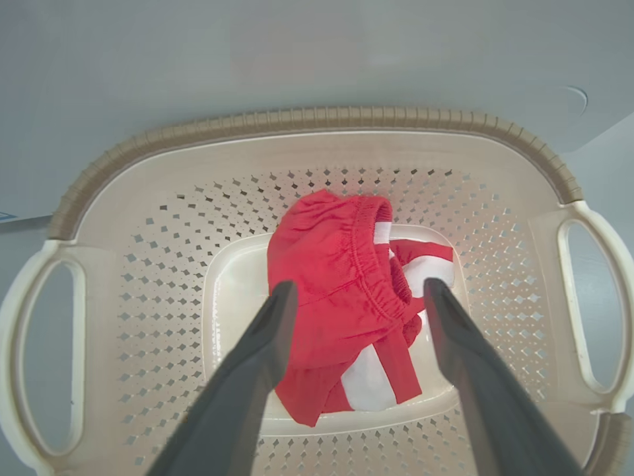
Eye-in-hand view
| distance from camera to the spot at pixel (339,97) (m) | 0.196 |
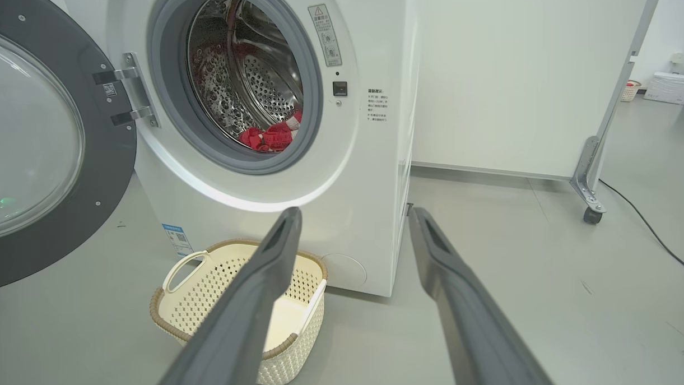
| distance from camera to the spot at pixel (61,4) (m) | 0.452 |
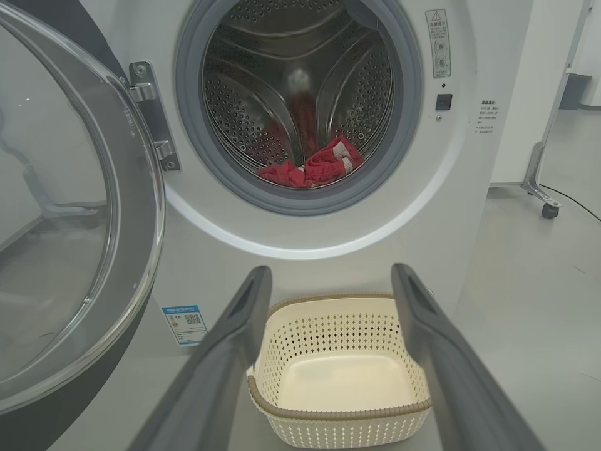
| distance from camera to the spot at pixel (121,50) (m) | 0.378 |
